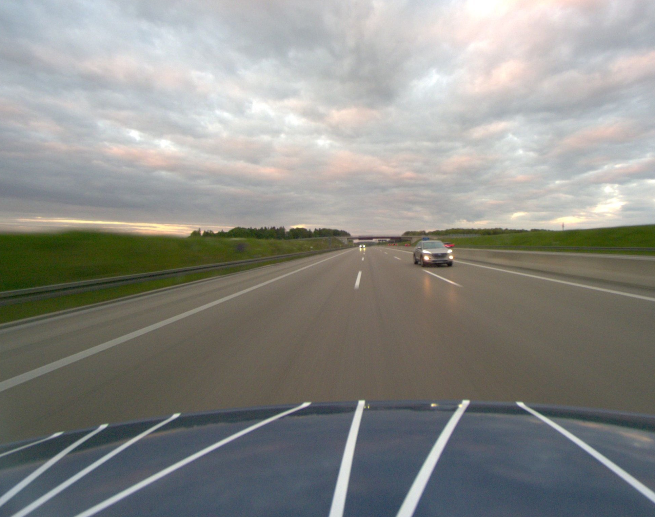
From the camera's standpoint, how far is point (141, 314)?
28.7 ft

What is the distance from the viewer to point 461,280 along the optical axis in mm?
12104

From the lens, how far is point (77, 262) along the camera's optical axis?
1319 centimetres

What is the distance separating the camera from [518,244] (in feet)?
186

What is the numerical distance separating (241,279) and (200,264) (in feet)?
18.7

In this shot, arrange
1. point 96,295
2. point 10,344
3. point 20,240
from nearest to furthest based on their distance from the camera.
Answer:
1. point 10,344
2. point 96,295
3. point 20,240

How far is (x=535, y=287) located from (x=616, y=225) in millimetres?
43408

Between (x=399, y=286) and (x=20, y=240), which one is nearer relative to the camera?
(x=399, y=286)

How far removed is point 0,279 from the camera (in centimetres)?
1026

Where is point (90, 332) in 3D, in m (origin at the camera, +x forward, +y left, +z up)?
(7.09, 4.83, -1.52)

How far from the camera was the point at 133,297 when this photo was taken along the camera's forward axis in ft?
37.2

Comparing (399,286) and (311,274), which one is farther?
(311,274)

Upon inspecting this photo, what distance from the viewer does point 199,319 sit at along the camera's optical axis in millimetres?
7711

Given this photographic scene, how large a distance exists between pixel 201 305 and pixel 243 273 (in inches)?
389

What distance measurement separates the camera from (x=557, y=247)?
38703mm

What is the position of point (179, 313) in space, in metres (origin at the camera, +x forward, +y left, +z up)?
(8.61, 3.76, -1.42)

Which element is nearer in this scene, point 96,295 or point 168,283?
point 96,295

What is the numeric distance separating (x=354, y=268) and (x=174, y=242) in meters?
11.4

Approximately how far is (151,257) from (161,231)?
439cm

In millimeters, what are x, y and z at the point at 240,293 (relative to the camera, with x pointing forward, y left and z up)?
(11708, 3038, -1245)

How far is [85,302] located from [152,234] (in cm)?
968

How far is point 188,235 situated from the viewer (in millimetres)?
22963

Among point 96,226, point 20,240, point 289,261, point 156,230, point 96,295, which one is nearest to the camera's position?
point 96,295
